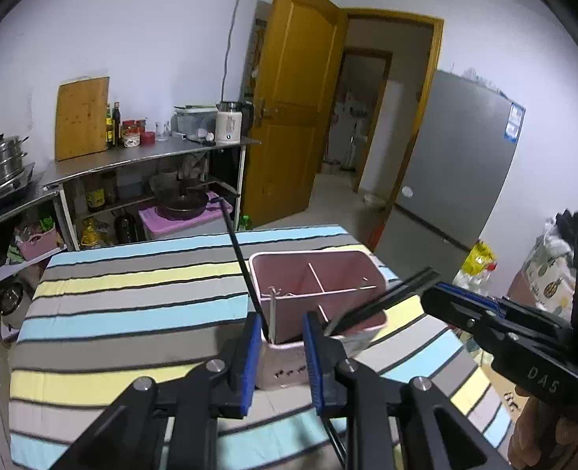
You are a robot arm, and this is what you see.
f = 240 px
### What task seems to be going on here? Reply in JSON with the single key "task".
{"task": "putting long thin utensils into or taking them out of a divided holder on a table"}

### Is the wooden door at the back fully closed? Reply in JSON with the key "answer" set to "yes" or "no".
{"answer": "no"}

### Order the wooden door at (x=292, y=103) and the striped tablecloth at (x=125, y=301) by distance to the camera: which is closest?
The striped tablecloth is closer to the camera.

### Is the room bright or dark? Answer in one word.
Bright

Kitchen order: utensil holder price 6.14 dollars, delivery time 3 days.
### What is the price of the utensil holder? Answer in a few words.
6.14 dollars

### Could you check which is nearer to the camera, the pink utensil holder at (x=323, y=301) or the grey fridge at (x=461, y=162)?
Pretty sure it's the pink utensil holder.

